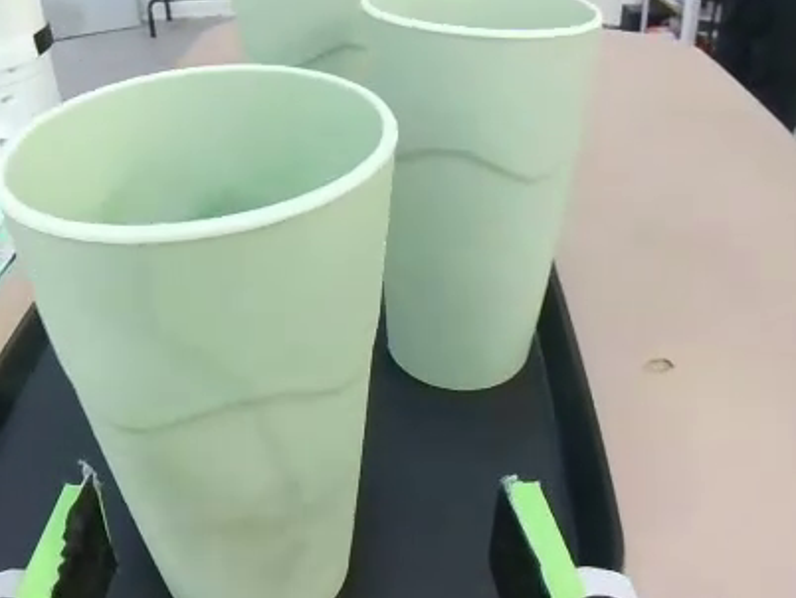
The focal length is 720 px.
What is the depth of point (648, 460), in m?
0.265
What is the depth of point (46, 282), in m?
0.131
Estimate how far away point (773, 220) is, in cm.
40.9
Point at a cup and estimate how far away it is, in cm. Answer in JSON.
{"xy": [208, 256], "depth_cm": 11.8}
